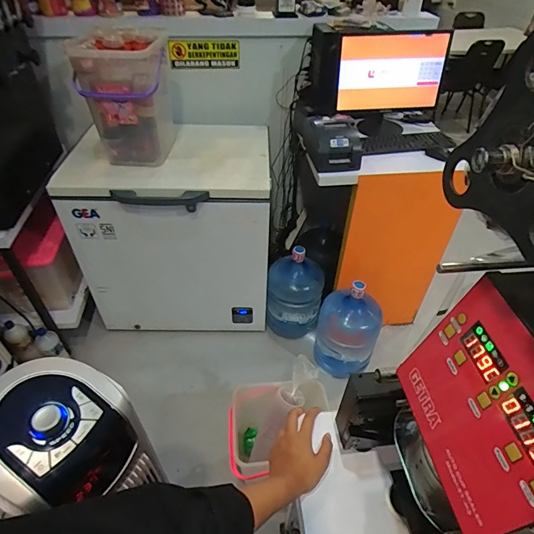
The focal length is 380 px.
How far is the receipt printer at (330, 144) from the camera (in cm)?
140.7
